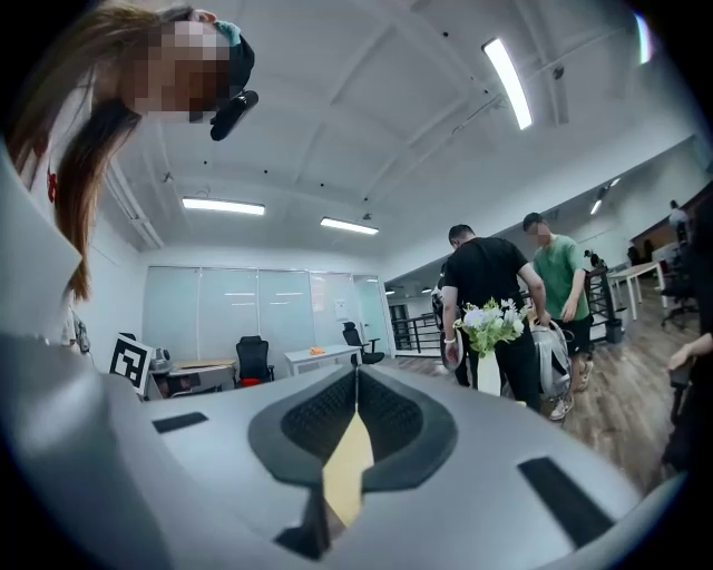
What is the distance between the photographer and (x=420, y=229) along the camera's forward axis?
339.7 cm

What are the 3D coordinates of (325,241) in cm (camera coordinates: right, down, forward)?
(-75.7, -98.8, 370.7)

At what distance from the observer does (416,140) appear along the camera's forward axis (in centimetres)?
200.1

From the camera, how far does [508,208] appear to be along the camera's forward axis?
1999mm

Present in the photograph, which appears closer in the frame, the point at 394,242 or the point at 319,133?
the point at 319,133

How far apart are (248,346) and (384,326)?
288.9 centimetres

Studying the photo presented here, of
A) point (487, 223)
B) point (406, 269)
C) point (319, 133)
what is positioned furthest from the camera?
point (406, 269)

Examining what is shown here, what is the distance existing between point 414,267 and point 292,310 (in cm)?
263.6

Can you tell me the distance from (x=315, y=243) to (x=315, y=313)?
5.002ft

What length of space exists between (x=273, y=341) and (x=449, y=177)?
439.3cm

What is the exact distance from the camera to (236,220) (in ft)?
8.937

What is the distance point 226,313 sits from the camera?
7.531ft

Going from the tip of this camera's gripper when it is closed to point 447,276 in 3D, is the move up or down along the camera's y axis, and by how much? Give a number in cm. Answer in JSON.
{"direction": "up", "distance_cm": 9.9}

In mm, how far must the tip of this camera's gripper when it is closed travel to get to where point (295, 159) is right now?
2917

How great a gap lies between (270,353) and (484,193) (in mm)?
4507

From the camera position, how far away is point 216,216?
2449 millimetres

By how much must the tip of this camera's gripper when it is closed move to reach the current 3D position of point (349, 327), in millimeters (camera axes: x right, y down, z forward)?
(-171, 716, 2816)

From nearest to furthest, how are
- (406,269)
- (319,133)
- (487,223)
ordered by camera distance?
(319,133) → (487,223) → (406,269)

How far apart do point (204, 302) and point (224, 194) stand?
1805 mm

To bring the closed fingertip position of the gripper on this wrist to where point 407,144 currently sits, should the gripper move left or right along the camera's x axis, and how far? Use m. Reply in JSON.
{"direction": "right", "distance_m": 0.737}

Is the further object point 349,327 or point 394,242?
point 394,242

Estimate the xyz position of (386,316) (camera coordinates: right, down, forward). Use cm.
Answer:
(64.8, 78.3, 401.0)

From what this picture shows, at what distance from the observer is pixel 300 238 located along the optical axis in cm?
338.4

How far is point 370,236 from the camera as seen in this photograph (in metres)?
4.442

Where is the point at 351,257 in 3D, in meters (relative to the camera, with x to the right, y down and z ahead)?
(-0.186, -0.640, 3.969)

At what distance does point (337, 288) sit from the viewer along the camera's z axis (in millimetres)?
3512
